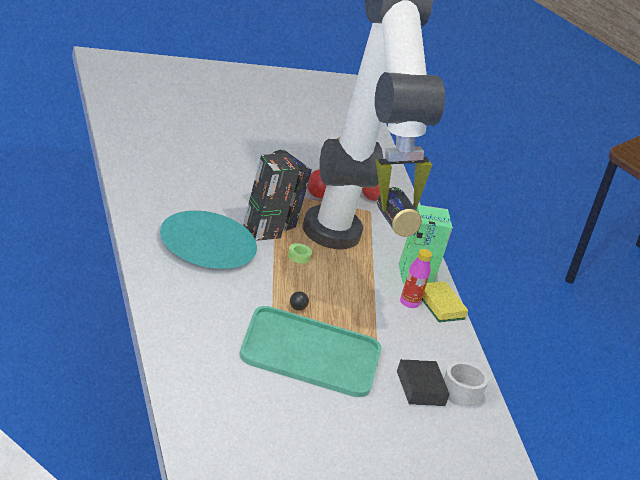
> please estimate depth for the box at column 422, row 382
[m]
4.31m
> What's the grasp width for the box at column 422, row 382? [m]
0.10m
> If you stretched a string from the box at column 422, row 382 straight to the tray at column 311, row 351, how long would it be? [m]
0.25m
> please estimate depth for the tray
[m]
4.36m
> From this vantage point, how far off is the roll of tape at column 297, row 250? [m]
4.66m
